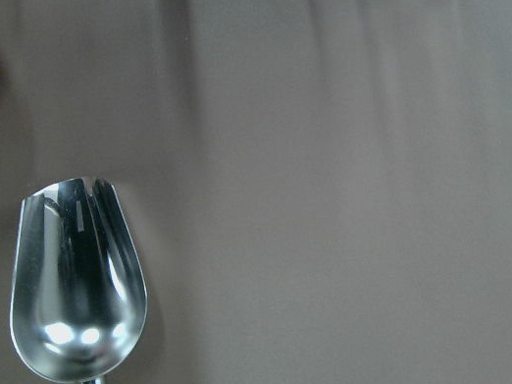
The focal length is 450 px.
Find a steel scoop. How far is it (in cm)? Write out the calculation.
Position in the image: (79, 290)
Endpoints: (73, 381), (87, 178)
Apparent size = sqrt((87 - 73)^2 + (381 - 178)^2) = 203 px
Physical size ≈ 14.6 cm
Distance = focal length * physical size / apparent size = 450 * 14.6 / 203 = 32.4 cm
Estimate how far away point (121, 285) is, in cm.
33.4
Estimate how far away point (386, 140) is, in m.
0.38
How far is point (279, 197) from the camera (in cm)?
37.1
